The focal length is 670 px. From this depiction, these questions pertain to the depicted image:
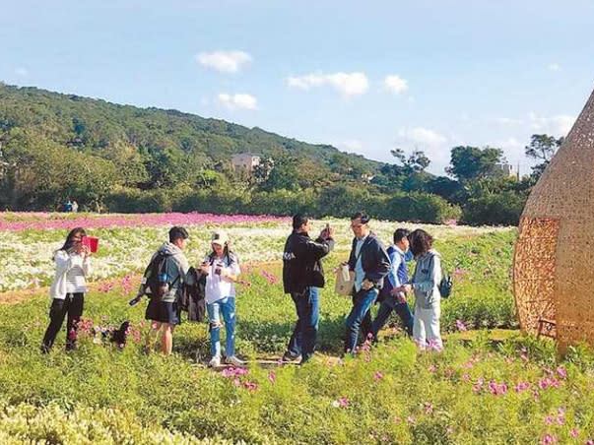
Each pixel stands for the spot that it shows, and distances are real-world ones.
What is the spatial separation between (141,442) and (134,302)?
3.11 meters

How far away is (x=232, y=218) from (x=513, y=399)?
31.8 meters

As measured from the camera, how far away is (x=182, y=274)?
7.79 meters

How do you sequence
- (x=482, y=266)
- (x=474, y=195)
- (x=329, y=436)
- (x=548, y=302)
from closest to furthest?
(x=329, y=436)
(x=548, y=302)
(x=482, y=266)
(x=474, y=195)

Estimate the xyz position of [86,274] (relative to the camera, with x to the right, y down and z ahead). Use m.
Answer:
(-2.60, 0.64, 8.17)

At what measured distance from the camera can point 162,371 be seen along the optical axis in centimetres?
633

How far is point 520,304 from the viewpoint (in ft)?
31.4

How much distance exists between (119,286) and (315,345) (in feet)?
18.4

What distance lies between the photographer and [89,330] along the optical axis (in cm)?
849

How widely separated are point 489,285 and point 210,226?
16.7 metres

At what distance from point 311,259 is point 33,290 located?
7.70 metres

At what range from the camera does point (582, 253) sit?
8.34 m

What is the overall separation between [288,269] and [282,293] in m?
4.77

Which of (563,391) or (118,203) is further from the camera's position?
(118,203)

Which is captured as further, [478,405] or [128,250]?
[128,250]

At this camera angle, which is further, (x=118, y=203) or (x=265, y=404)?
(x=118, y=203)

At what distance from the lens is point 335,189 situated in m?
45.8

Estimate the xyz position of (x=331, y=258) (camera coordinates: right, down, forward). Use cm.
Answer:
(99, 104, 1973)

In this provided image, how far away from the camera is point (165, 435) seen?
512cm

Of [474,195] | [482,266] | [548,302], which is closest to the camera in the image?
[548,302]

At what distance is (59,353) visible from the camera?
7103mm

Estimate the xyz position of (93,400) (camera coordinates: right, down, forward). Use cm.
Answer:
(-180, 157, 586)

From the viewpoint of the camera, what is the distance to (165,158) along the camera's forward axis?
66967 mm
